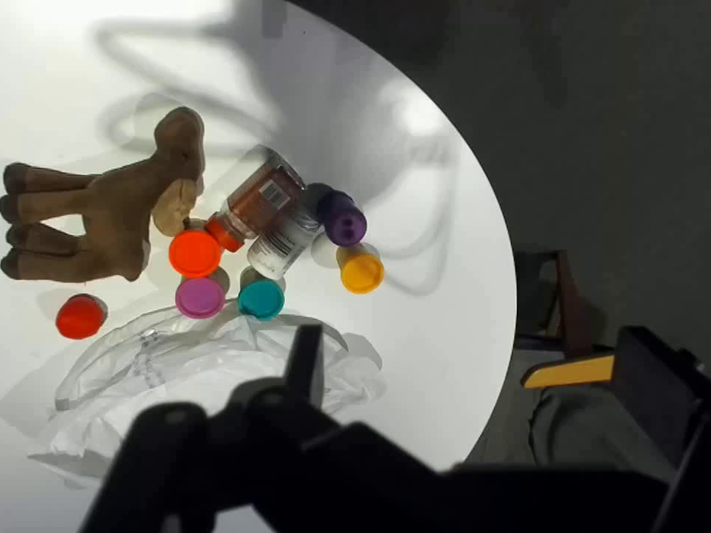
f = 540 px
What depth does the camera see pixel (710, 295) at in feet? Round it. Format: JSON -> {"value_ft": 7}
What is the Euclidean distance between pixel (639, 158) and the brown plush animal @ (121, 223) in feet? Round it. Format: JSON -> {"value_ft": 5}
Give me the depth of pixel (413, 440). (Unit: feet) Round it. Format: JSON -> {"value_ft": 3}
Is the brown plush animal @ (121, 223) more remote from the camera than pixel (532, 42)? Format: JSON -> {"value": false}
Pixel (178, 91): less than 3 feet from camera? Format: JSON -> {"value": true}
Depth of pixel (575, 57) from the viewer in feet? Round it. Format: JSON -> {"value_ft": 5}
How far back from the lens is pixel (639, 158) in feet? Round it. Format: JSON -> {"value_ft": 5}
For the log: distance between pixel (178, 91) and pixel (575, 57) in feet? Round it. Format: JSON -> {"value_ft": 4}
